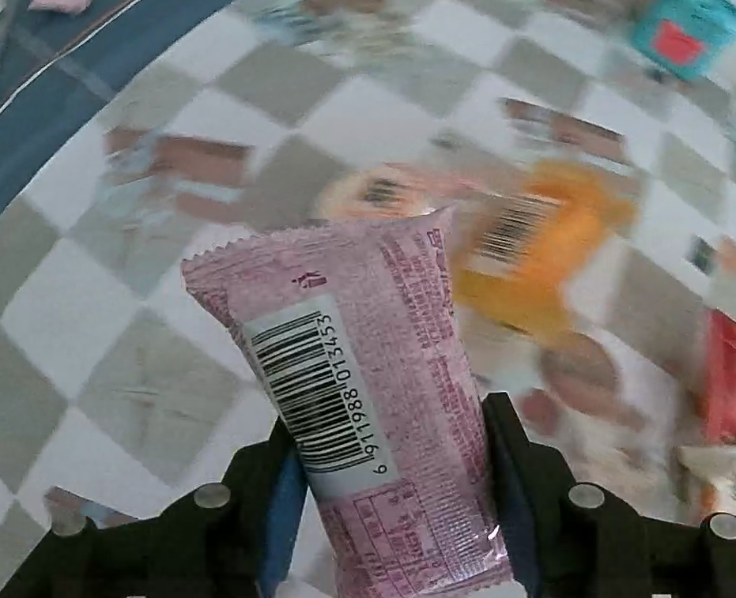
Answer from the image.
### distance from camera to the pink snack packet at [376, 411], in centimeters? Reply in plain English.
The pink snack packet at [376, 411] lies at roughly 9.3 centimeters from the camera.

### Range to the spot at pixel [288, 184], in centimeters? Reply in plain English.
The depth of the spot at pixel [288, 184] is 24.6 centimeters.

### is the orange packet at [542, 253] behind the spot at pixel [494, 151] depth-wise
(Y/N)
N

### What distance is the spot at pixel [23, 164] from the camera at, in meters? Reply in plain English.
The spot at pixel [23, 164] is at a depth of 0.233 meters.

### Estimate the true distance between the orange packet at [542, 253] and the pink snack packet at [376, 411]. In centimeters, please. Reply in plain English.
The vector from the orange packet at [542, 253] to the pink snack packet at [376, 411] has a length of 13.4 centimeters.

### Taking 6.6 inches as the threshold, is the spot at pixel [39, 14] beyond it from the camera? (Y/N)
Y

